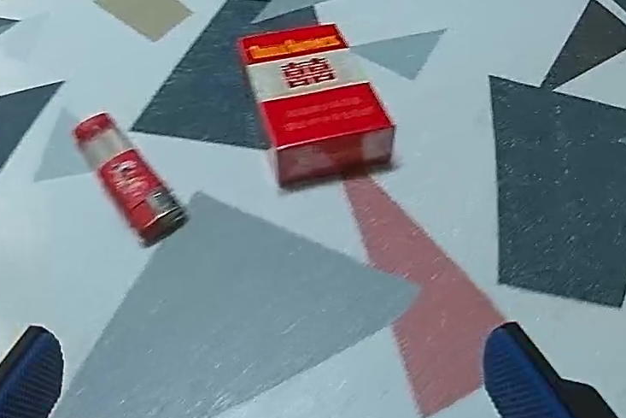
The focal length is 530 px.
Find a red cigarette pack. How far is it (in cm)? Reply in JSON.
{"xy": [317, 103], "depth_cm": 24.1}
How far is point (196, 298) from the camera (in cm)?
20.5
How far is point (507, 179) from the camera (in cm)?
23.7
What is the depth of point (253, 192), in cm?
23.9
